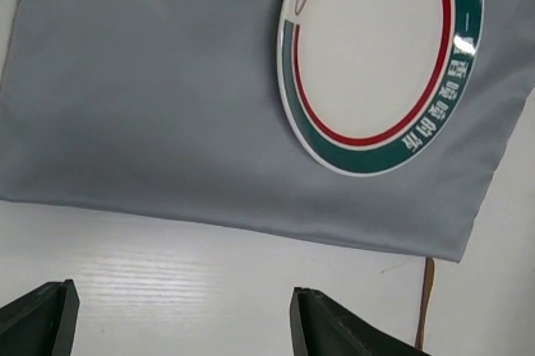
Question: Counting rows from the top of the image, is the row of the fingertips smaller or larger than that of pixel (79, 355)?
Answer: Smaller

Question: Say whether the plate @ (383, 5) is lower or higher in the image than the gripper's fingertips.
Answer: Higher

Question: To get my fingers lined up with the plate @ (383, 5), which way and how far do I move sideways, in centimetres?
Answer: Right by 13.9 centimetres

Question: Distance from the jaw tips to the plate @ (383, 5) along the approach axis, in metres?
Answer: 0.287 metres

